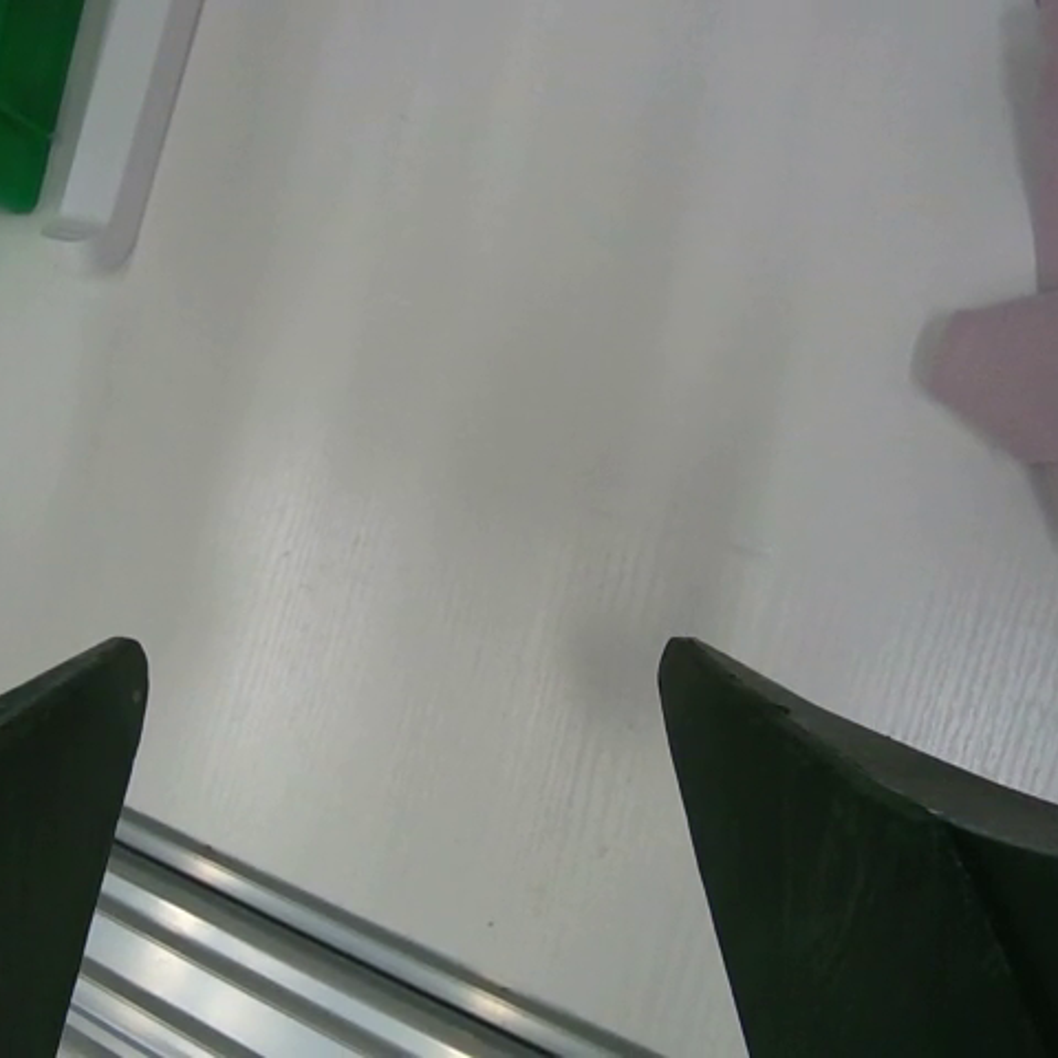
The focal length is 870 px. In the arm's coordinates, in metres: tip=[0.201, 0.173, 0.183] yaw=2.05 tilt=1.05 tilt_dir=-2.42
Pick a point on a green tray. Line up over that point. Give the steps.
Green tray: at (14, 42)
Spot straight below the gripper: (587, 652)
Offset right in the picture ~ -0.241 m
Offset up in the picture ~ 0.267 m
Picture right, in the arm's axes = (cos(yaw), sin(yaw)) = (cos(2.05), sin(2.05)) = (-0.461, 0.887)
Picture up, in the arm's axes = (-sin(yaw), cos(yaw)) = (-0.887, -0.461)
Move = offset right * picture right + offset up * picture up = -0.241 * (-0.461, 0.887) + 0.267 * (-0.887, -0.461) = (-0.126, -0.337) m
Target = tip + move = (0.201, 0.173) + (-0.126, -0.337) = (0.075, -0.164) m
Length of the move = sqrt((-0.126)**2 + (-0.337)**2) = 0.360 m
Lined up before the move (within 0.02 m)? 0.360 >= 0.02, so no
